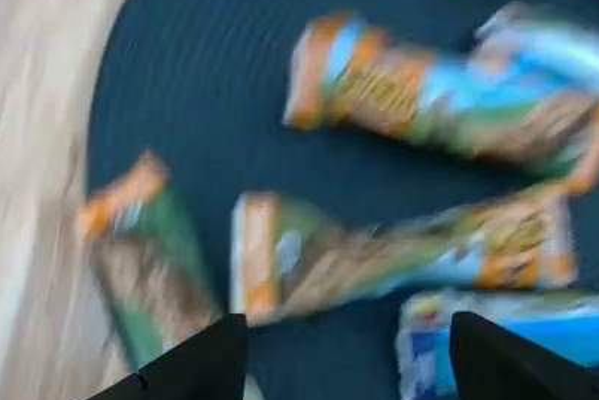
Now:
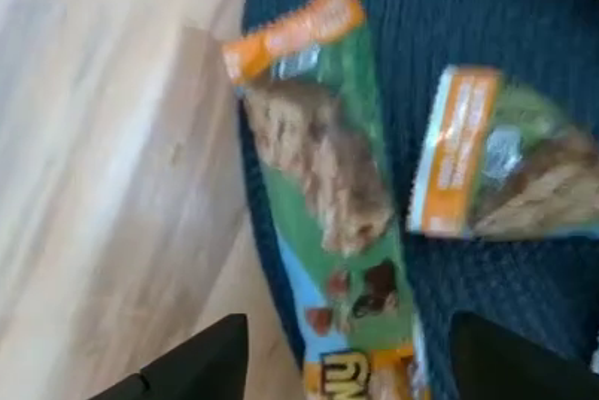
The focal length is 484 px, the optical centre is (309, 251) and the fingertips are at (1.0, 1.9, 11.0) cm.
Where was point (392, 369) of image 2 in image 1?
out of view
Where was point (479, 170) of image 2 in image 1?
[276, 266]
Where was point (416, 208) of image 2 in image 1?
[236, 301]
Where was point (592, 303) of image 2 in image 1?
[382, 346]
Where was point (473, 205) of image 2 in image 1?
[278, 291]
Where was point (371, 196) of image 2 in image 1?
[195, 301]
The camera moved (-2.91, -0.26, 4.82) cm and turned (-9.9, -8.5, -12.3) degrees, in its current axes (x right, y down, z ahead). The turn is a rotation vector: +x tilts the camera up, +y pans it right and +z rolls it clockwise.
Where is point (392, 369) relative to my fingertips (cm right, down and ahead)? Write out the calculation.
Match in image 1: out of view, so can't triangulate
Depth by eye ≈ 11.9 cm
Right of the camera = (x - centre x) · depth / focal length = (392 - 309) · 11.9 / 484 = 2.0 cm
Down from the camera = (y - centre y) · depth / focal length = (369 - 251) · 11.9 / 484 = 2.9 cm
Offset = (right, down, depth) - fingertips = (2.0, 2.9, 11.9) - (1.0, 1.9, 11.0) = (1.0, 1.0, 0.9) cm
If I closed now, would that point be between the fingertips? maybe
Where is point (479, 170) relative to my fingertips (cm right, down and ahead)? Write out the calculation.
Match in image 1: (276, 266)
Lens distortion: small
With the camera's turn undone = (276, 266) rotated by (9.9, 8.5, 12.3) degrees = (354, 183)
Shift in x = 354 - 479 = -125 px
Pixels from centre = 354 - 309 = 45 px
Depth = (focal length · move right - pixels from centre · move ahead) / shift = (484 · (-2.91) - 45 · 4.82) / (-125) = (-1408.44 - 216.9) / (-125) = -1625.34 / (-125) = 13.0 cm
Right of the camera = (x - centre x) · depth / focal length = (479 - 309) · 13.0 / 484 = 4.6 cm
Down from the camera = (y - centre y) · depth / focal length = (170 - 251) · 13.0 / 484 = -2.2 cm
Offset = (right, down, depth) - fingertips = (4.6, -2.2, 13.0) - (1.0, 1.9, 11.0) = (3.6, -4.1, 2.0) cm
If I closed now, would that point be between the fingertips? no
